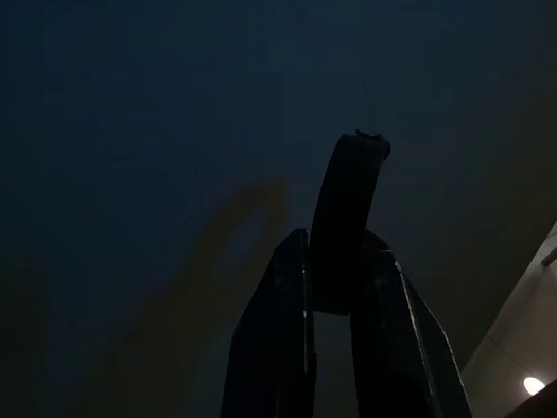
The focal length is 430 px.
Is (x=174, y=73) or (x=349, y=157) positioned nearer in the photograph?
(x=349, y=157)

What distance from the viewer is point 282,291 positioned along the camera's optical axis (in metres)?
0.084

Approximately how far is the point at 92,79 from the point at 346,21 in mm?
96

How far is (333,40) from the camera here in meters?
0.162

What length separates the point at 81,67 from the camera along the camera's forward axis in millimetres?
116

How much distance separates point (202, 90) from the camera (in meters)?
0.141

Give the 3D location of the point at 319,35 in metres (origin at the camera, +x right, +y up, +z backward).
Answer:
(0.016, 0.066, -0.157)

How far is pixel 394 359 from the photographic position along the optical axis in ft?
0.230

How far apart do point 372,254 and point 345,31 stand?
107 millimetres

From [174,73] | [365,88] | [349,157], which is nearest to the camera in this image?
[349,157]

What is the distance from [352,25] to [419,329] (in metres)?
0.128

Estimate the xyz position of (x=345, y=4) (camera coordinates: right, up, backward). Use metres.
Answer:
(0.025, 0.077, -0.156)

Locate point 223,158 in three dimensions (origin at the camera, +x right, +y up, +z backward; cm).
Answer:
(-2.1, 1.9, -16.0)

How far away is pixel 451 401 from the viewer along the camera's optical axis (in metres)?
0.066

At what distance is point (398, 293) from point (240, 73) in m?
0.098

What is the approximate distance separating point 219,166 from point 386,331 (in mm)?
103

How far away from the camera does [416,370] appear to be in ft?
0.223

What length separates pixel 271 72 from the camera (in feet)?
0.504

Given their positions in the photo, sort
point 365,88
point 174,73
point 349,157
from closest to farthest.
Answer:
point 349,157 → point 174,73 → point 365,88

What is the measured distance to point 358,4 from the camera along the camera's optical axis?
159 millimetres

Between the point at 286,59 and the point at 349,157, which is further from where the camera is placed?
the point at 286,59
